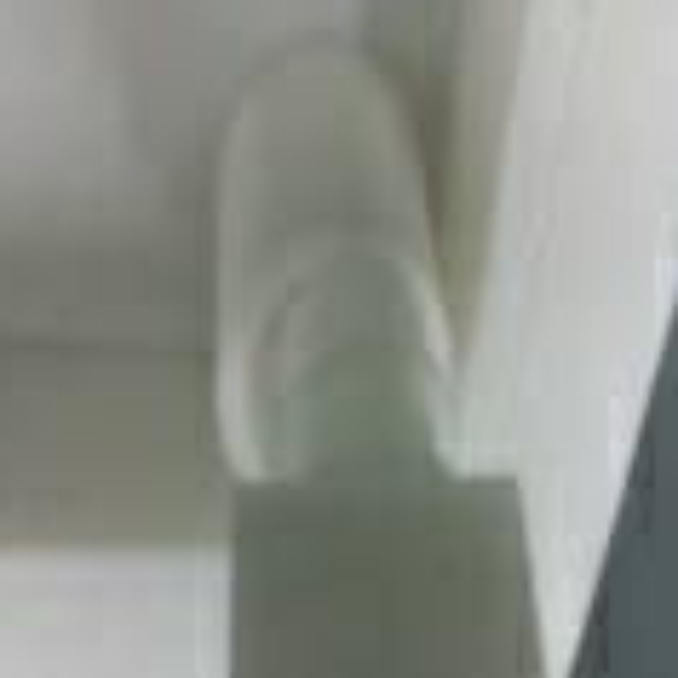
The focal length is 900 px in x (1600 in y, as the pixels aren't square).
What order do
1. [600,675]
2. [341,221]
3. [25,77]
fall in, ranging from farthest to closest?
1. [600,675]
2. [25,77]
3. [341,221]

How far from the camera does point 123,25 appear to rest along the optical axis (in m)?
0.13

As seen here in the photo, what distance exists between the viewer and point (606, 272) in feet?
0.41

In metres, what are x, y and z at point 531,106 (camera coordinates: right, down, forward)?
(0.023, -0.016, 0.112)

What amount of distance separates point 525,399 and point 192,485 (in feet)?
0.17

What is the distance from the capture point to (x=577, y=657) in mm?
203

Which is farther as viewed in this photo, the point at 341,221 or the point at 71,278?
the point at 71,278

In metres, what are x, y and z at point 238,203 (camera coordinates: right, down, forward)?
(-0.014, -0.011, 0.128)

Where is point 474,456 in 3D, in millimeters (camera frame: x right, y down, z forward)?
(20, 10, 135)

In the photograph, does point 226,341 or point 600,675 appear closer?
point 226,341

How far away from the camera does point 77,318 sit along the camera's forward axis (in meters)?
0.15

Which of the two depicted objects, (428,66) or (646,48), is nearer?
(646,48)

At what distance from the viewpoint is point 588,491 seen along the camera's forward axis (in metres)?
0.14

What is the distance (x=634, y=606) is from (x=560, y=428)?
0.07m

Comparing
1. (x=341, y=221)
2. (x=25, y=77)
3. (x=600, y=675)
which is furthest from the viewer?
(x=600, y=675)

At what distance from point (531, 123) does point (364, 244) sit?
24 millimetres

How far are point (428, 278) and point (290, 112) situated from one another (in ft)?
0.08

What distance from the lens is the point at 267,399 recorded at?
0.13m

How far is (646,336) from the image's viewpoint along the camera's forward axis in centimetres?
12.9

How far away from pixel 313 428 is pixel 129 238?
6.2 cm

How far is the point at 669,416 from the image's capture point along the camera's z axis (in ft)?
0.58

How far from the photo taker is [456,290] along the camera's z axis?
0.437ft

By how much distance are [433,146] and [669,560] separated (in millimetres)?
87
